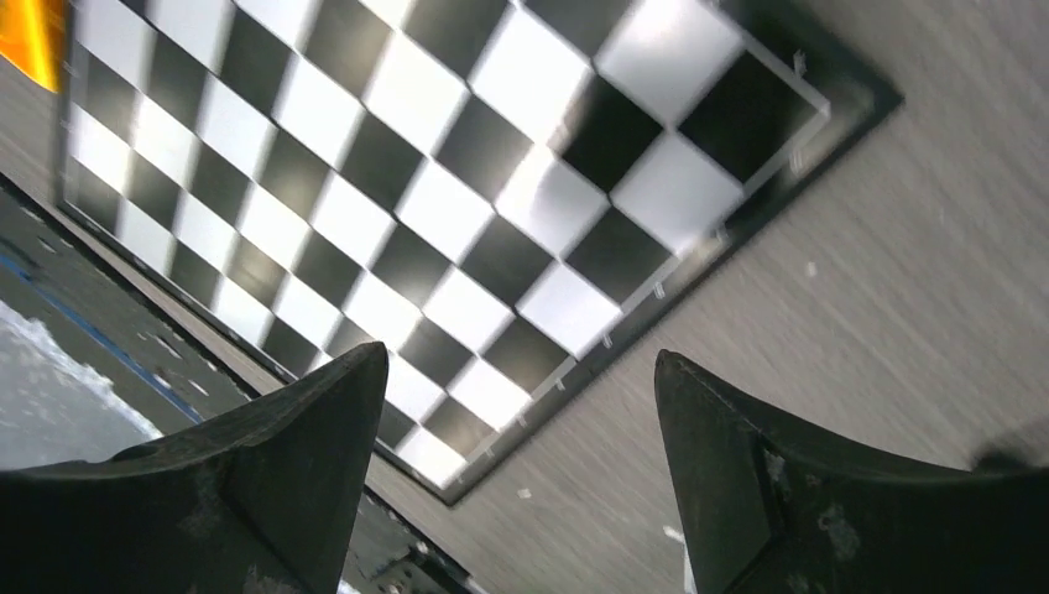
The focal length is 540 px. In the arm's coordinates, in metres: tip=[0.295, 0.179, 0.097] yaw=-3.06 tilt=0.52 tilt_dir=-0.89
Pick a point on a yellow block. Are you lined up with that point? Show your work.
Yellow block: pixel (37, 34)
Going straight down, the gripper lands at: (574, 267)
Error right in the picture ~ -0.250 m
Error up in the picture ~ 0.081 m
Picture right, in the arm's axes = (cos(yaw), sin(yaw)) = (cos(-3.06), sin(-3.06)) = (-0.997, -0.082)
Picture up, in the arm's axes = (-sin(yaw), cos(yaw)) = (0.082, -0.997)
Move = error right * picture right + error up * picture up = -0.250 * (-0.997, -0.082) + 0.081 * (0.082, -0.997) = (0.256, -0.060) m
Goal = tip + move = (0.295, 0.179) + (0.256, -0.060) = (0.551, 0.119) m
Distance to move = sqrt(0.256**2 + (-0.060)**2) = 0.263 m
Lined up (within 0.02 m)? 0.263 >= 0.02, so no
